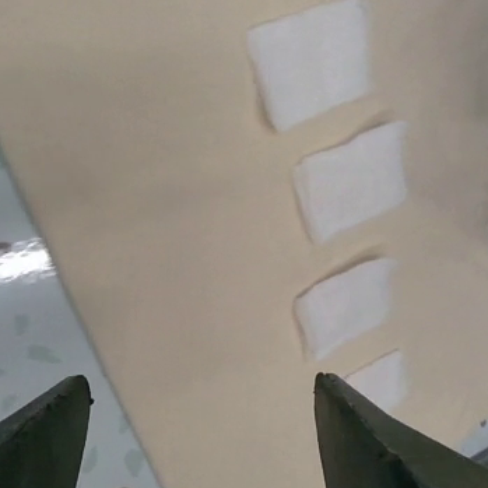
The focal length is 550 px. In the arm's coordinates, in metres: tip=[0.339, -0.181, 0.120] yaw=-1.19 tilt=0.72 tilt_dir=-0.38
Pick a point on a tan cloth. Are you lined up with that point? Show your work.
Tan cloth: pixel (104, 55)
Spot straight below the gripper: (81, 275)
Gap right in the image ≈ 0.015 m
Gap up in the image ≈ 0.088 m
Image right, in the arm's axes = (cos(yaw), sin(yaw)) = (cos(-1.19), sin(-1.19)) = (0.372, -0.928)
Image up, in the arm's axes = (-sin(yaw), cos(yaw)) = (0.928, 0.372)
Move = gap right × image right + gap up × image up = 0.015 × (0.372, -0.928) + 0.088 × (0.928, 0.372) = (0.087, 0.019) m
Goal = tip + move = (0.339, -0.181) + (0.087, 0.019) = (0.426, -0.162) m
Length of the move = √(0.087² + 0.019²) = 0.089 m
Lined up (within 0.02 m)? 0.089 ≥ 0.02, so no
